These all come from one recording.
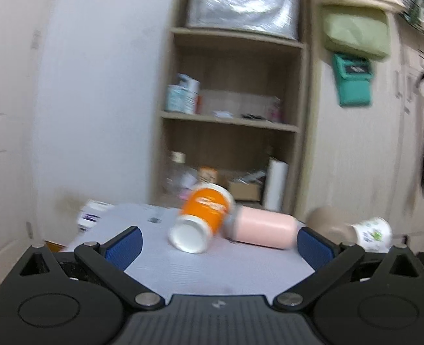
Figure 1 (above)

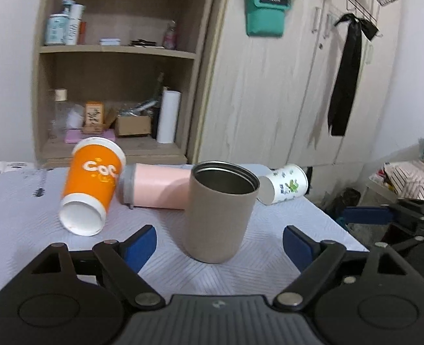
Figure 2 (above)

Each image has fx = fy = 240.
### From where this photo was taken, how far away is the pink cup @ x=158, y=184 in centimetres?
34.1 centimeters.

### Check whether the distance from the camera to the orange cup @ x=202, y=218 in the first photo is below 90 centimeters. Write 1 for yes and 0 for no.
1

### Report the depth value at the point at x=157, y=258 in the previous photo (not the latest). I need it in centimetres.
34.3 centimeters.

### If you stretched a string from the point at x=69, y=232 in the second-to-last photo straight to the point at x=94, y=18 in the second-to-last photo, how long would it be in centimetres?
129.0 centimeters.

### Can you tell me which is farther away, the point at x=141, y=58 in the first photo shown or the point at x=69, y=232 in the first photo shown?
The point at x=69, y=232 in the first photo shown.

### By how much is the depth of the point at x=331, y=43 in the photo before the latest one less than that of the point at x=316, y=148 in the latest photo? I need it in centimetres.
39.8 centimeters.

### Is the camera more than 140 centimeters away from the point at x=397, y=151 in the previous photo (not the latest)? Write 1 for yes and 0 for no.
0

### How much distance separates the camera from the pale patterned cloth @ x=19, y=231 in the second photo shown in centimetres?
24.3 centimeters.

